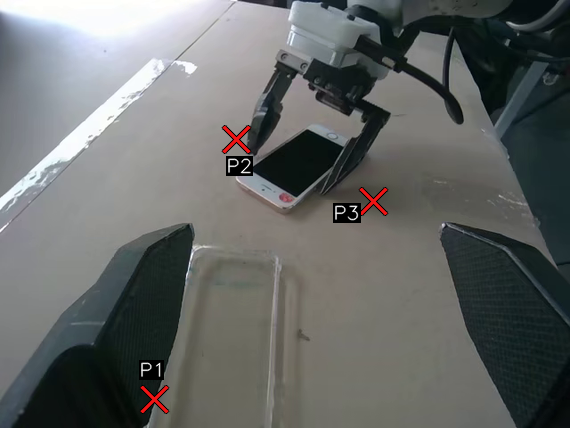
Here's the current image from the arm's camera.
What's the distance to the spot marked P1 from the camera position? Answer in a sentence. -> The spot marked P1 sits 7.0 centimeters from the camera.
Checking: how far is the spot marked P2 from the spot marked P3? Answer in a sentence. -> The real-world distance between the spot marked P2 and the spot marked P3 is approximately 13.3 centimeters.
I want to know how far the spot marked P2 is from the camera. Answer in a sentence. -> Relative to the camera, the spot marked P2 sits at a depth of 31.8 centimeters.
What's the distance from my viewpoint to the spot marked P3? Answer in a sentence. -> The camera sees the spot marked P3 at a depth of 28.4 centimeters.
